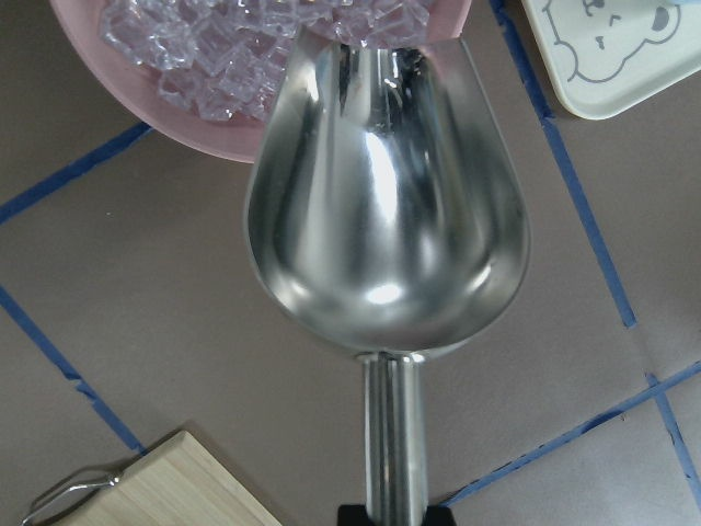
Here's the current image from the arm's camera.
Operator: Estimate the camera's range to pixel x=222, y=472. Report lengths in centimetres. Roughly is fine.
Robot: 42 centimetres, roughly.
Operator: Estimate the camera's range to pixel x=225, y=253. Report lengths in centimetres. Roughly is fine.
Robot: 37 centimetres, roughly.
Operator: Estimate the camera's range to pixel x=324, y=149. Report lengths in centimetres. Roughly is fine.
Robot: 13 centimetres, roughly.
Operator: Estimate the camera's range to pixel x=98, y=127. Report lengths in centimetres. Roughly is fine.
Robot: 33 centimetres, roughly.
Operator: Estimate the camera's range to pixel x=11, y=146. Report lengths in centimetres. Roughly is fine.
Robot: 33 centimetres, roughly.
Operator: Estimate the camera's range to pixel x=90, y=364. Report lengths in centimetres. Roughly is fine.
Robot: 38 centimetres, roughly.
